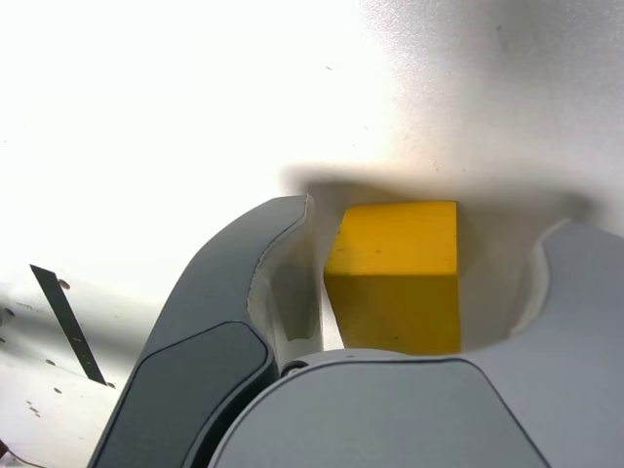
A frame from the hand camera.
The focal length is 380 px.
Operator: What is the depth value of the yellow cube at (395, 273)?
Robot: Roughly 110 millimetres
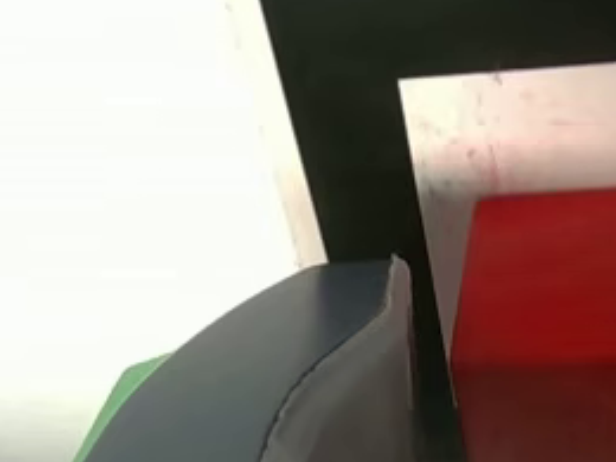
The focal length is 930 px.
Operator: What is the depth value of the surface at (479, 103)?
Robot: Roughly 140 millimetres
